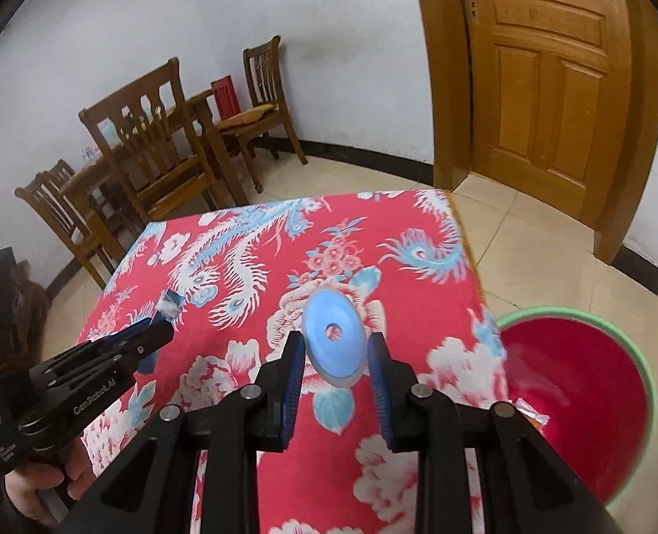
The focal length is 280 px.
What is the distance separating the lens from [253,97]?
1.62m

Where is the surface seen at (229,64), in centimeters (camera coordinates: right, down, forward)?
(-84.5, -169.8, 172.2)

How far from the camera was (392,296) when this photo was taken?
249mm

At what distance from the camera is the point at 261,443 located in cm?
6.5

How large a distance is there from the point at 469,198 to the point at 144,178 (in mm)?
1464

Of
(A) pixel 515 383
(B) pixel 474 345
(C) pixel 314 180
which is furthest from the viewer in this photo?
(C) pixel 314 180

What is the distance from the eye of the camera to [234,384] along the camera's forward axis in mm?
218

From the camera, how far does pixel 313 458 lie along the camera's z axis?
0.536 feet

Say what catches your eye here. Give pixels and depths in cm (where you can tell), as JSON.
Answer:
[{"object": "green-rimmed red bin", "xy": [580, 398]}, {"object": "red cloth", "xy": [249, 367], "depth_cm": 22.8}, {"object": "blue disc", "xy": [334, 336], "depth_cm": 13.1}]

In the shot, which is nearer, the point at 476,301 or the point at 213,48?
the point at 476,301

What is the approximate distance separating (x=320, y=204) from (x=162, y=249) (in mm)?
277

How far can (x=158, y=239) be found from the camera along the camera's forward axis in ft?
1.42

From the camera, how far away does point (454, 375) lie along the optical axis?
7.24 inches

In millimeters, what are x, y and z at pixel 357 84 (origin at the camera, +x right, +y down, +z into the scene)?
(140, -954, 1204)

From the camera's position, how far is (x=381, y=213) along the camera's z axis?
341mm

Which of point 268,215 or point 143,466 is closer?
point 143,466

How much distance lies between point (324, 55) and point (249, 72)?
64.0 centimetres

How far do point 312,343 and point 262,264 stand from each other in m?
0.21
